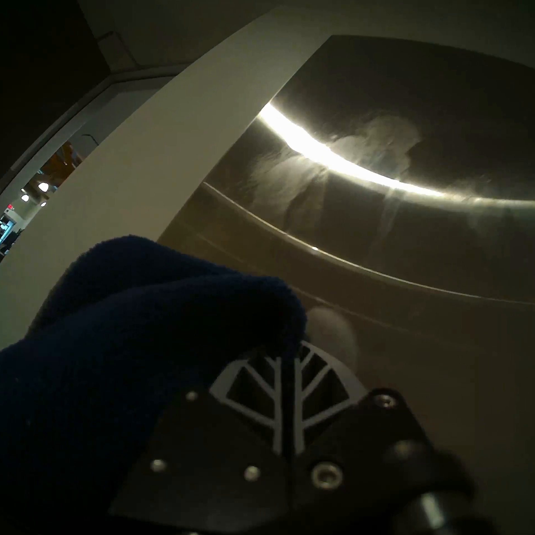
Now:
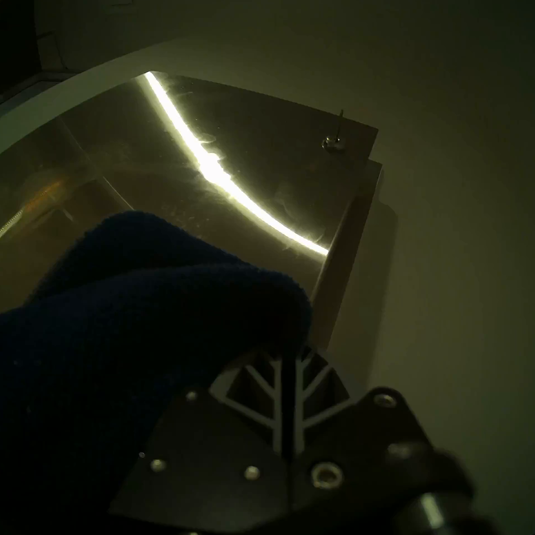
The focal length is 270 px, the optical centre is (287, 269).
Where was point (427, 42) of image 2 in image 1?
out of view
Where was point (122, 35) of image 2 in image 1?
[191, 20]
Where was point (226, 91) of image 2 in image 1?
[435, 48]
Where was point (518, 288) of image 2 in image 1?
out of view
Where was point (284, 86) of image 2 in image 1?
[431, 37]
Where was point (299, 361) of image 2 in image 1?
on the gripper
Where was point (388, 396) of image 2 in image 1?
on the gripper
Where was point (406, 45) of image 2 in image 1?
out of view
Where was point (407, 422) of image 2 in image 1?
on the gripper
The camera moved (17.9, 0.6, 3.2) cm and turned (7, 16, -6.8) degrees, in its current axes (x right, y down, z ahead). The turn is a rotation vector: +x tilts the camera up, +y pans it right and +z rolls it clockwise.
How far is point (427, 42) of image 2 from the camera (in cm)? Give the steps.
In image 1: out of view, so can't triangulate
Depth by eye ≈ 63.1 cm
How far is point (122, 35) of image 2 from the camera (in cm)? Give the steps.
In image 1: (191, 20)
Lens distortion: too large to triangulate
Depth by eye ≈ 110.4 cm
